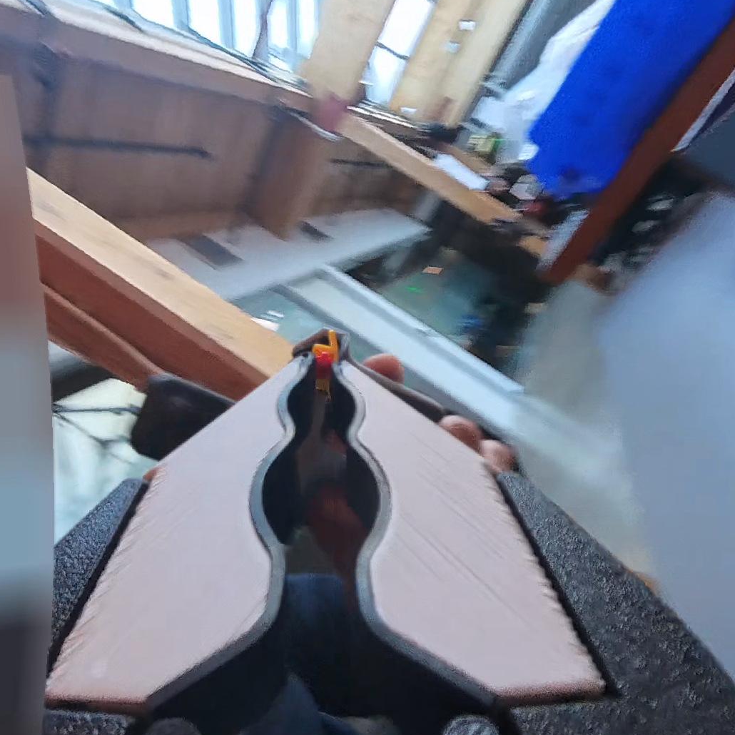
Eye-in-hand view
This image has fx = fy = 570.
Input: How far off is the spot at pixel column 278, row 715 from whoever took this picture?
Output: 29.9 centimeters
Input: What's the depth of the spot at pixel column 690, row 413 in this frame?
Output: 31.0 centimeters
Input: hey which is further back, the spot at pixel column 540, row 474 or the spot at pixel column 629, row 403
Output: the spot at pixel column 540, row 474
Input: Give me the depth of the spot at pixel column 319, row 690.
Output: 37.1 centimeters
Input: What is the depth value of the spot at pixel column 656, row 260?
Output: 61.0 centimeters
